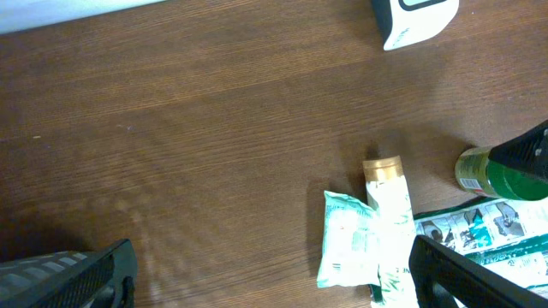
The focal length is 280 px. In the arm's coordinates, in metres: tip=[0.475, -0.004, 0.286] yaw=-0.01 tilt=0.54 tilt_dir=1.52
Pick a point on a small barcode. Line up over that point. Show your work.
Small barcode: pixel (471, 184)
Where the gripper would land: (269, 196)
Error right in the image ≈ 0.265 m
Error up in the image ≈ 0.020 m
Image right, in the arm's axes = (cos(yaw), sin(yaw)) = (cos(-0.01), sin(-0.01)) = (1.000, -0.010)
Image up, in the arm's axes = (-sin(yaw), cos(yaw)) = (0.010, 1.000)
Move = error right × image right + error up × image up = 0.265 × (1.000, -0.010) + 0.020 × (0.010, 1.000) = (0.265, 0.017) m
New position = tip + move = (0.475, -0.004) + (0.265, 0.017) = (0.740, 0.013) m
Distance to move = √(0.265² + 0.017²) = 0.266 m
Lined up before moving (within 0.02 m)? 0.266 ≥ 0.02, so no
